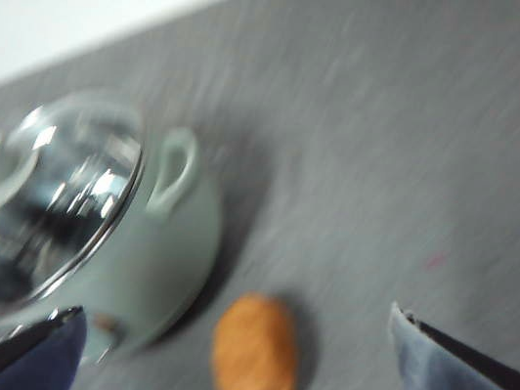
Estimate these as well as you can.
**Question:** Suppose the photo fades out column by column, beginning on the left. Is the lid gone before the middle of the picture?
1: yes 2: no
**Answer:** 1

**Question:** If you stood in front of the camera facing into its lens, which hand would be on the side of the pot at <84, 210>: left or right?
1: left 2: right
**Answer:** 2

